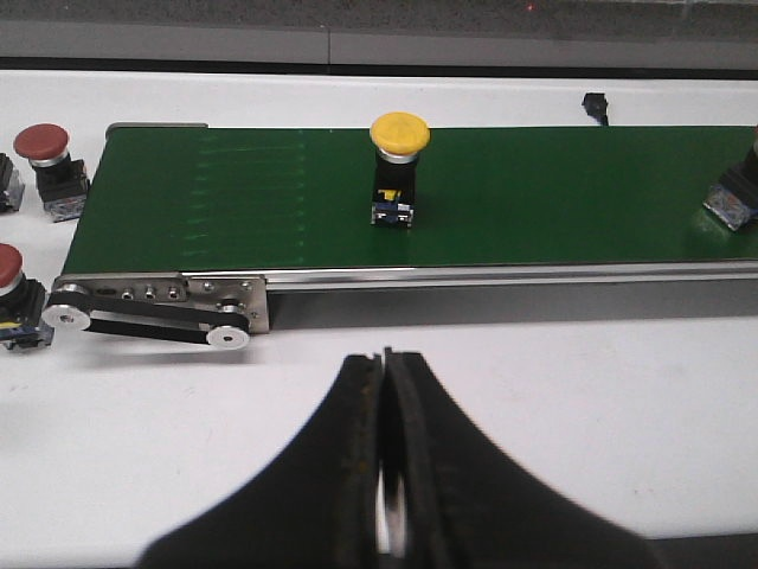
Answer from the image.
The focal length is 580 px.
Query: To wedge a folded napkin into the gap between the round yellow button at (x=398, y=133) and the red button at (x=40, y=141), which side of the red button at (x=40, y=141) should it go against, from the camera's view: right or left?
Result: right
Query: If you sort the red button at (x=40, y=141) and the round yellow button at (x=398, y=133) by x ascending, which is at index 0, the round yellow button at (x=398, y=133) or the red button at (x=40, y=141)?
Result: the red button
